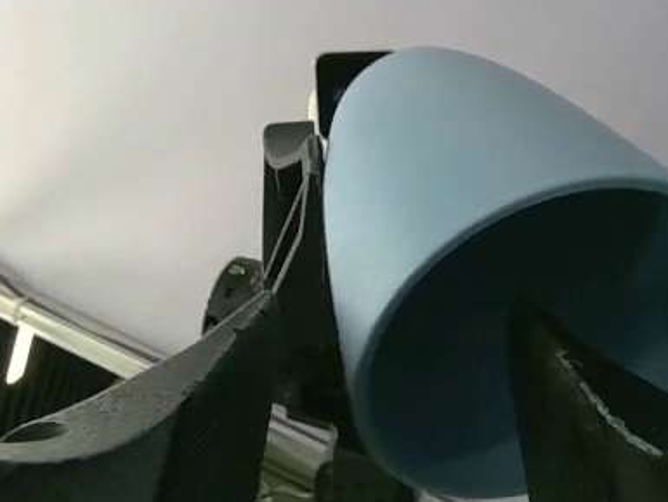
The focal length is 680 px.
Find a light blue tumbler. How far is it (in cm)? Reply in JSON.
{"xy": [478, 193], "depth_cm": 11.9}
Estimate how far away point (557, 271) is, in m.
0.18
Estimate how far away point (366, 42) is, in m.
0.65
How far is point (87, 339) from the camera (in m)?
0.82
